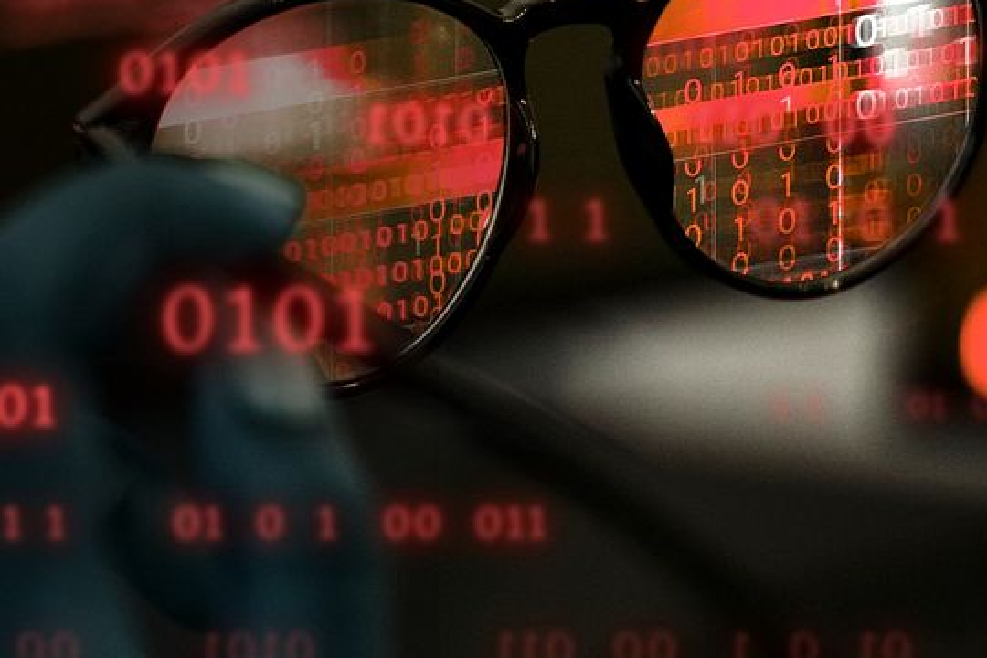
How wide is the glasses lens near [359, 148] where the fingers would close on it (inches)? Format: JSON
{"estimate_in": 2}
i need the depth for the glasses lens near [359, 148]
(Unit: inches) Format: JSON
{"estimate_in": 11}
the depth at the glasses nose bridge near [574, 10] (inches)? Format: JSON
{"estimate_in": 11}
